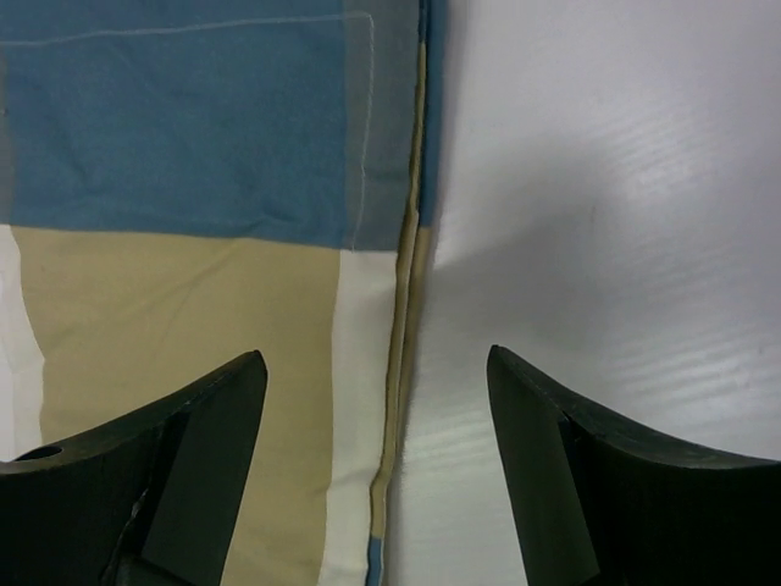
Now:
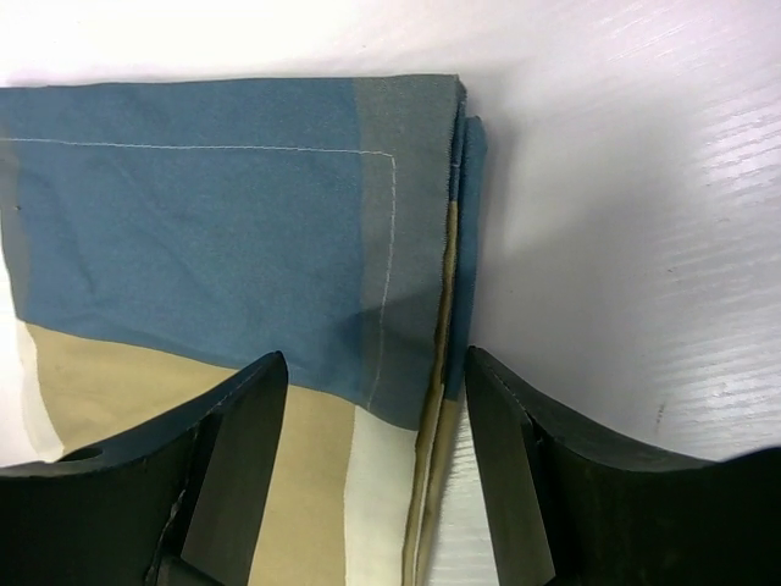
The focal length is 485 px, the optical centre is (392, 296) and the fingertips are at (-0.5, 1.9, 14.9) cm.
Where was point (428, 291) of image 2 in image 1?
[403, 128]
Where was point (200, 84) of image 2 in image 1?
out of view
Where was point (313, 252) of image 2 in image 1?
[301, 113]
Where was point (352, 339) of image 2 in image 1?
[336, 192]
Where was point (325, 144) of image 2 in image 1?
[312, 11]
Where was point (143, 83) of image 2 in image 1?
out of view
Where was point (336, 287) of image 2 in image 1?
[322, 144]
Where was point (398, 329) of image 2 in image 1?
[378, 164]
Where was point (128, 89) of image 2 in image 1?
out of view
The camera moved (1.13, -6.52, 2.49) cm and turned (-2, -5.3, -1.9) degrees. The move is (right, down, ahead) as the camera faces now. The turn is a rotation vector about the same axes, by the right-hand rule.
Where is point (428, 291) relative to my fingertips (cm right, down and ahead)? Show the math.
Match in image 1: (403, 128)
Lens distortion: small
Corrected for the turn = (403, 128) rotated by (2, 5.3, 1.9) degrees = (455, 109)
Shift in y = 109 - 291 = -182 px
Pixels from centre = 109 - 296 = -187 px
Depth = (focal length · move down - pixels from centre · move ahead) / shift = (485 · (-6.52) - (-187) · 2.49) / (-182) = (-3162.2 - (-465.63)) / (-182) = -2696.57 / (-182) = 14.8 cm
Right of the camera = (x - centre x) · depth / focal length = (428 - 392) · 14.8 / 485 = 1.1 cm
Down from the camera = (y - centre y) · depth / focal length = (291 - 296) · 14.8 / 485 = -0.2 cm
Offset = (right, down, depth) - fingertips = (1.1, -0.2, 14.8) - (-0.5, 1.9, 14.9) = (1.6, -2.1, -0.1) cm
Between the fingers? no
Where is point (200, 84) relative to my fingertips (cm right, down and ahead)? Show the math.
Match in image 1: out of view, so can't triangulate
Depth ≈ 17.4 cm
Right of the camera = (x - centre x) · depth / focal length = (200 - 392) · 17.4 / 485 = -6.9 cm
Down from the camera = (y - centre y) · depth / focal length = (84 - 296) · 17.4 / 485 = -7.6 cm
Offset = (right, down, depth) - fingertips = (-6.9, -7.6, 17.4) - (-0.5, 1.9, 14.9) = (-6.4, -9.5, 2.5) cm
Between the fingers? no
